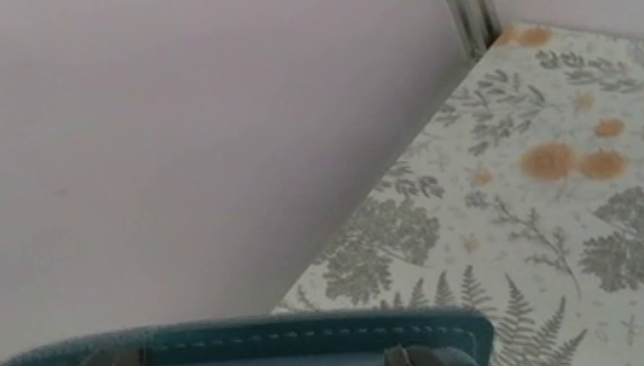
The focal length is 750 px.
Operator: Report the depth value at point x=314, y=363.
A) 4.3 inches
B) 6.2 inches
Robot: A)
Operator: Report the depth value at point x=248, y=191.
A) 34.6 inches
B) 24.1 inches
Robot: B)
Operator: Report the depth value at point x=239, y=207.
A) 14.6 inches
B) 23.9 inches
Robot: B)
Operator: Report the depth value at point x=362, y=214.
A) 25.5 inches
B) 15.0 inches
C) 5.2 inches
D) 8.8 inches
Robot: A)
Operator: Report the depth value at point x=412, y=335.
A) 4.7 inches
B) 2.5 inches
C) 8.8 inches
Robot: A)
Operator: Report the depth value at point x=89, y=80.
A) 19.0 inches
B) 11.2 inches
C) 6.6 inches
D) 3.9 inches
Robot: A)
